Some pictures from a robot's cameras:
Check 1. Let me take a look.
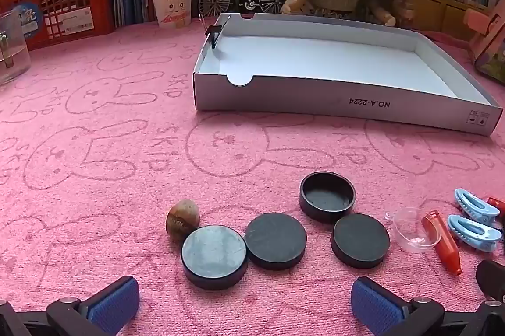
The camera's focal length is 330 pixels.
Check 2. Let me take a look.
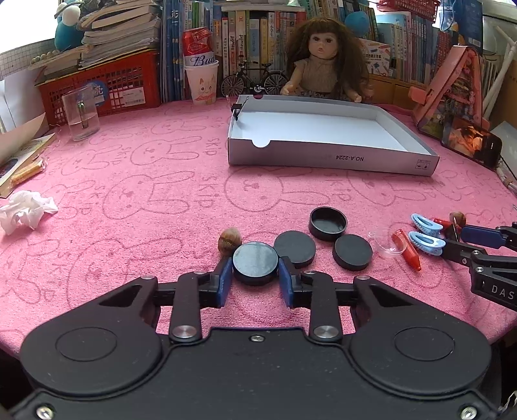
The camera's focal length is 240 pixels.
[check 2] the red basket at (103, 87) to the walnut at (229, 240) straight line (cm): 58.7
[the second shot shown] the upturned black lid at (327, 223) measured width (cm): 3.4
